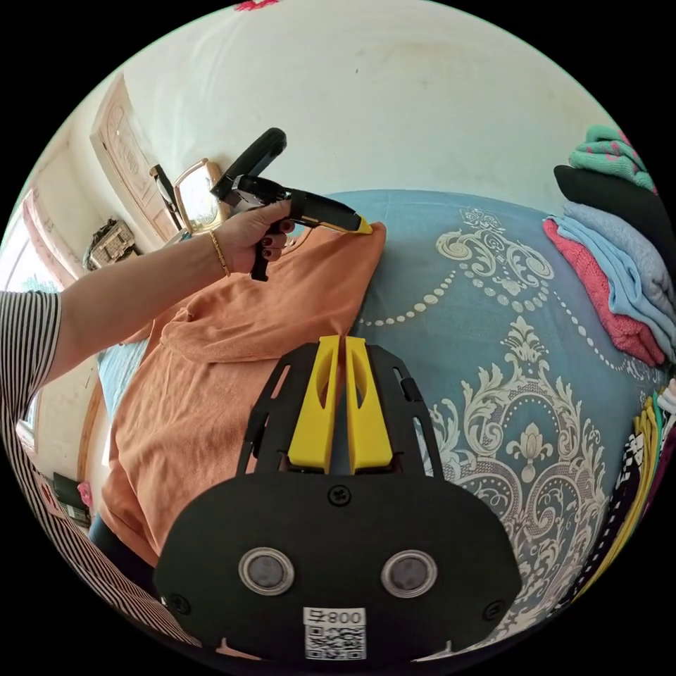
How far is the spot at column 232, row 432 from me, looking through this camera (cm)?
25.7 cm.

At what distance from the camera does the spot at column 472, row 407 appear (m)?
0.203 m.

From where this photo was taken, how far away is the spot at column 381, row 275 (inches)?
14.3 in.

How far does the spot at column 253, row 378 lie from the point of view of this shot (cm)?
30.0 cm.

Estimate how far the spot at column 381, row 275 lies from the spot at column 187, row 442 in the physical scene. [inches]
18.2 in.

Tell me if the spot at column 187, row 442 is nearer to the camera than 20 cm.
No.

